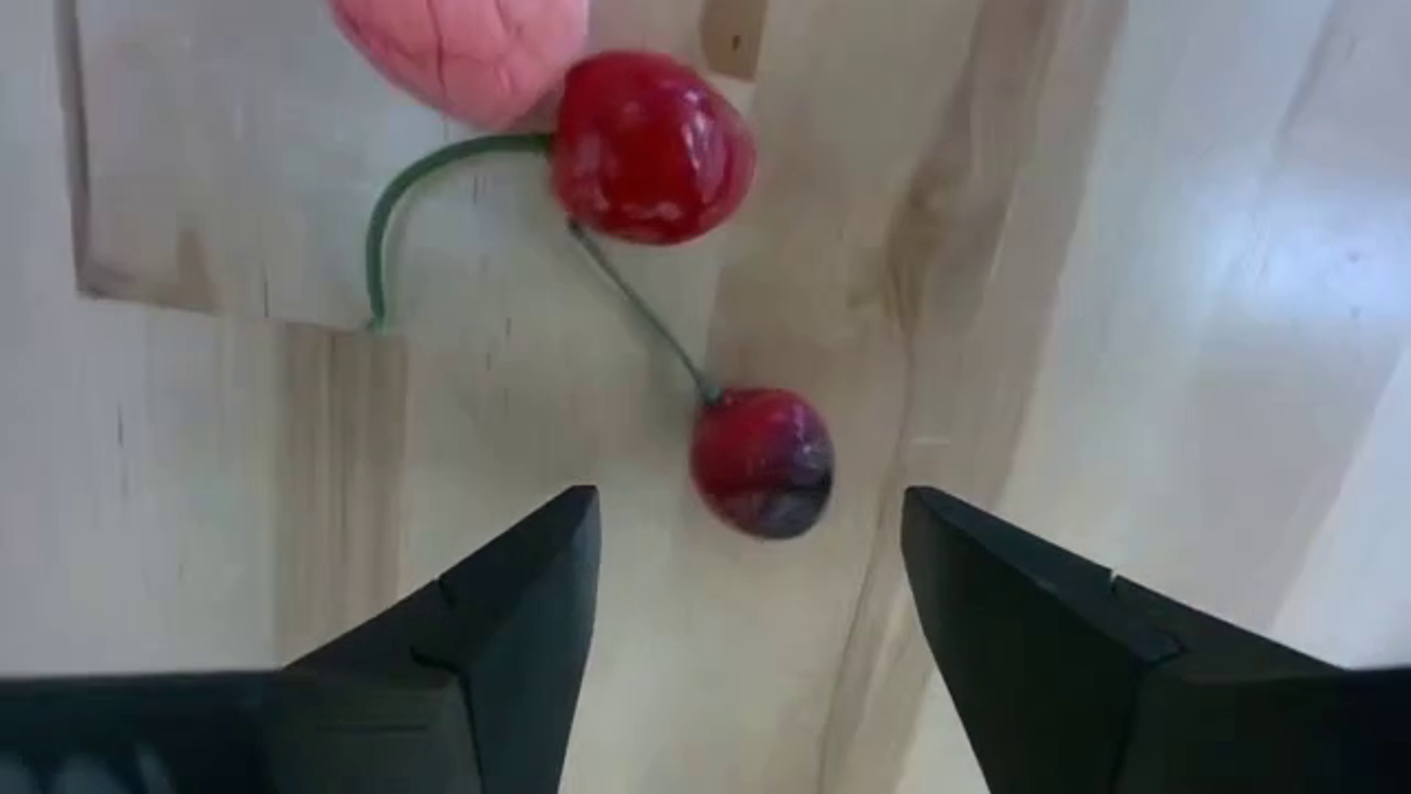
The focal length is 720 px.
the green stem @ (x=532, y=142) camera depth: 10 centimetres
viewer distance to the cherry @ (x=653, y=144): 9 centimetres
